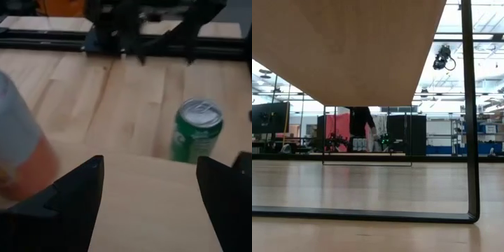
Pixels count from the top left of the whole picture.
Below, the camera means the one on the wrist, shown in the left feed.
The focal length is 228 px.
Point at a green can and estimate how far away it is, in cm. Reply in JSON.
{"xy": [197, 129], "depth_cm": 29.3}
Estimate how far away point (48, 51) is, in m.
0.624
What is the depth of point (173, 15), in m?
0.343
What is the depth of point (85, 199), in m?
0.075
